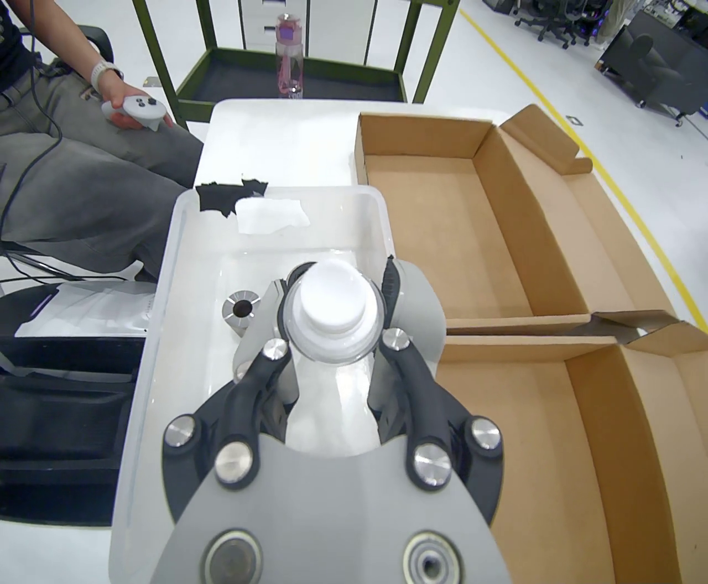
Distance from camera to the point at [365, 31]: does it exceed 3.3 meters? no
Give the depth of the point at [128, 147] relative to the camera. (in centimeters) 50 centimeters
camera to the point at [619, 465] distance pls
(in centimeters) 22 centimeters
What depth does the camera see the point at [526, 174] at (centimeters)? 35 centimeters
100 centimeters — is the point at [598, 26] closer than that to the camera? no
